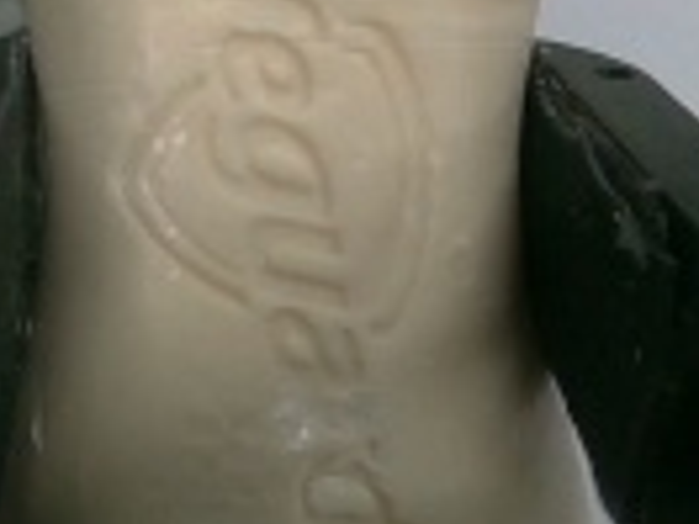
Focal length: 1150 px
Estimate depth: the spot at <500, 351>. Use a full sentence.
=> The distance from the camera to the spot at <500, 351> is 10.1cm.
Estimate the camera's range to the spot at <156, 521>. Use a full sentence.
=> The estimated depth of the spot at <156, 521> from the camera is 9.4cm.
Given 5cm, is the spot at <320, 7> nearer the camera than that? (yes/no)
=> No
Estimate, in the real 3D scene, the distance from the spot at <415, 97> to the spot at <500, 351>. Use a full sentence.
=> Between the spot at <415, 97> and the spot at <500, 351>, the distance is 2.3cm.
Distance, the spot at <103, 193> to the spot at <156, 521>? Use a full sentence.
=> The spot at <103, 193> and the spot at <156, 521> sit about 2.7cm from each other.
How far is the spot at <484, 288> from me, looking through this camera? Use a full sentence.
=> The camera is separated from the spot at <484, 288> by 9.9cm.
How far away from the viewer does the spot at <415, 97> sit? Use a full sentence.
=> The range from the camera to the spot at <415, 97> is 9.4cm.
